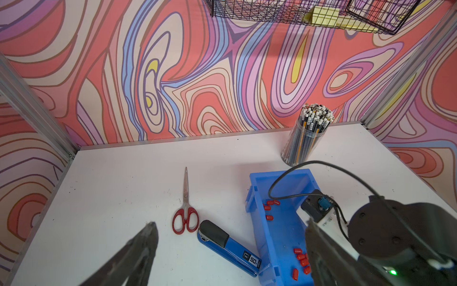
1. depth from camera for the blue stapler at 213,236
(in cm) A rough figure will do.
33 cm
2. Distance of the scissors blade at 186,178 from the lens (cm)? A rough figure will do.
47 cm
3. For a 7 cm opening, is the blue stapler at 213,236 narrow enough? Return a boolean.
true
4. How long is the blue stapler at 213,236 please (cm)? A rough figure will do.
14 cm
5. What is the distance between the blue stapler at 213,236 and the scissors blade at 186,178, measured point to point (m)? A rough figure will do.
0.19 m
